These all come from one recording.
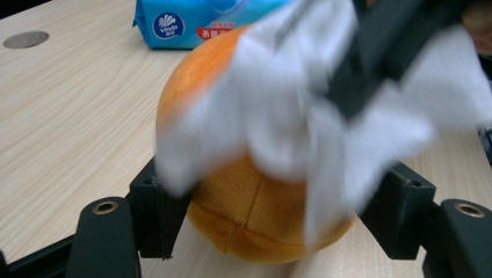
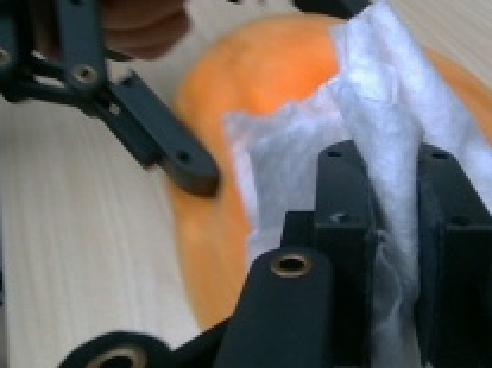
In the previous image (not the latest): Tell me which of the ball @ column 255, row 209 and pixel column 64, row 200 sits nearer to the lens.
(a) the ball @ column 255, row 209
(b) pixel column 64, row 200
a
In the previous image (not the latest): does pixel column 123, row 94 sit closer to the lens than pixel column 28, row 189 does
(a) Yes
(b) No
b
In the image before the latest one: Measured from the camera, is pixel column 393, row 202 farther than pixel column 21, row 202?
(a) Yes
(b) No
b
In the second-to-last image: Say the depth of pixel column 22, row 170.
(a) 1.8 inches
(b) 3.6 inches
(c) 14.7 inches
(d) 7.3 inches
d
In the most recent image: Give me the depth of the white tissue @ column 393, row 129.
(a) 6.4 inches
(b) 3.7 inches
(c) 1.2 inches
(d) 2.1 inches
b
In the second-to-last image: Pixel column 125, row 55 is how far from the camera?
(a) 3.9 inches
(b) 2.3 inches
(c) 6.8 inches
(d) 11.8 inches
d
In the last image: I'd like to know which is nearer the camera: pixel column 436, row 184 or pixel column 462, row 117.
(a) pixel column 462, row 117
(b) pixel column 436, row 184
b
